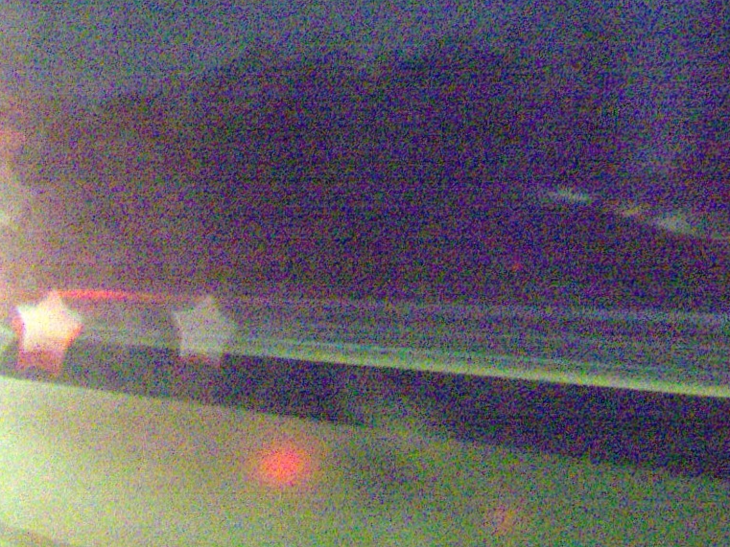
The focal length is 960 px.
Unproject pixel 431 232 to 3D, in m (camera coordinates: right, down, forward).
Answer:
(2.74, -1.76, 41.91)

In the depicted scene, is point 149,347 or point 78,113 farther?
point 149,347

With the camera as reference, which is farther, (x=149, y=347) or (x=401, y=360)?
(x=149, y=347)

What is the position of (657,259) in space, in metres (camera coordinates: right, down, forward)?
(9.90, -0.52, 34.66)

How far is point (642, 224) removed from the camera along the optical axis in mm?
36887

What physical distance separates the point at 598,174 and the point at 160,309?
64.1 feet

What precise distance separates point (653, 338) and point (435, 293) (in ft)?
33.0

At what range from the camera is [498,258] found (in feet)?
124

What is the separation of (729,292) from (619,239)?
216 inches

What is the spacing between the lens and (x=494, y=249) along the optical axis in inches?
1540

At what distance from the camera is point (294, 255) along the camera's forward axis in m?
43.6

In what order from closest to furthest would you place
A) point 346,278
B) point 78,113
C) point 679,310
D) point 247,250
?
point 78,113 → point 679,310 → point 346,278 → point 247,250

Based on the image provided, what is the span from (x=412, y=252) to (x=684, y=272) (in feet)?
37.3

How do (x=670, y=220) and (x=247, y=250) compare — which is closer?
(x=670, y=220)

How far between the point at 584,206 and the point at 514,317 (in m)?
11.9

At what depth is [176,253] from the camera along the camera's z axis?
4896 centimetres

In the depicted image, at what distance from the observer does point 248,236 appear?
48.1 meters

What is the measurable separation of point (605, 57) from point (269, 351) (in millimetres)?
39488

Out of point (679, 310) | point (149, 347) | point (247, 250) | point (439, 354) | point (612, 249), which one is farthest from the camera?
point (247, 250)

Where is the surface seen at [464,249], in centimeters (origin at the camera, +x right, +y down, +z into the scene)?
(389, -96, 3953)

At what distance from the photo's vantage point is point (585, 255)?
36.6 meters

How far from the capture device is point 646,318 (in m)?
29.5

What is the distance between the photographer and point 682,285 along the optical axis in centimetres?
3340
